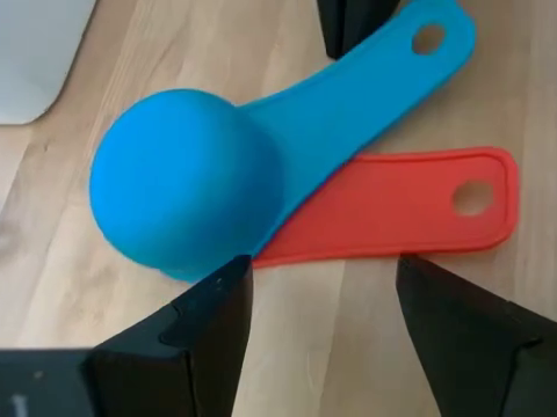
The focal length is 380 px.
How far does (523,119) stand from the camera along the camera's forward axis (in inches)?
4.46

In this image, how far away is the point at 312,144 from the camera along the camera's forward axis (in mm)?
130

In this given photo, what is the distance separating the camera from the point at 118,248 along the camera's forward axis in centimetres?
12.3

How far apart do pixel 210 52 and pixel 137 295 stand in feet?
0.379

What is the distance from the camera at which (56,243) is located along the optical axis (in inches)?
7.18

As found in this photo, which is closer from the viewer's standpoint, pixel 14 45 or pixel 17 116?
pixel 14 45

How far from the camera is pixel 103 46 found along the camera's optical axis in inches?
8.54

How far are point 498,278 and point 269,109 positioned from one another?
0.092m

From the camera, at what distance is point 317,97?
5.23 inches

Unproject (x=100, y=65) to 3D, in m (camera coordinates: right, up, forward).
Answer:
(-0.099, 0.080, 0.213)

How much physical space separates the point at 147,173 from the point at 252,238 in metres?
0.039

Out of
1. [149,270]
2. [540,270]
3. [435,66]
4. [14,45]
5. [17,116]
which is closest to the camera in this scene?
[540,270]

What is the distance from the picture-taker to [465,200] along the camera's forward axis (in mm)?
113

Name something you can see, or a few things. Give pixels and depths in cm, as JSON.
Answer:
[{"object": "light blue measuring cup", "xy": [186, 178], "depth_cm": 11.1}]

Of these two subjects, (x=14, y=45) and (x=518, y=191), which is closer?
(x=518, y=191)

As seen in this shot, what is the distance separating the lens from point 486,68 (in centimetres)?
12.3

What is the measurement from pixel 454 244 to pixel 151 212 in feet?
0.296

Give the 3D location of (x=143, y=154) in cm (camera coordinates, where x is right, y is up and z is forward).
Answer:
(-4.2, 1.7, 11.8)
